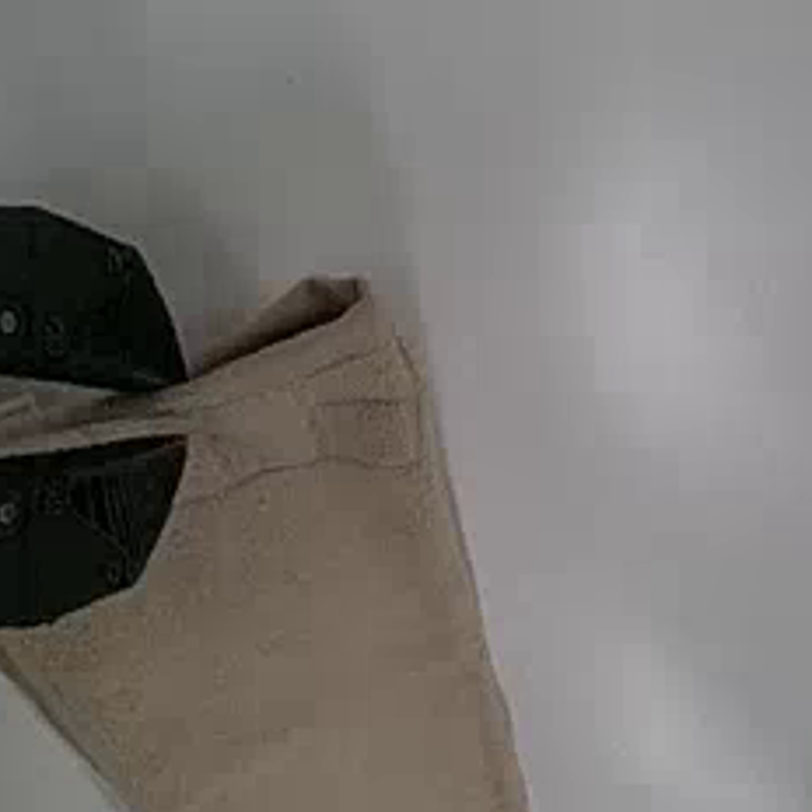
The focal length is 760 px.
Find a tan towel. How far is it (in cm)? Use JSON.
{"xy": [274, 694], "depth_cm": 31.4}
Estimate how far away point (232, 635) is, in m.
0.289
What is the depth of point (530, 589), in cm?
36.6
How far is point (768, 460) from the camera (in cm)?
40.6
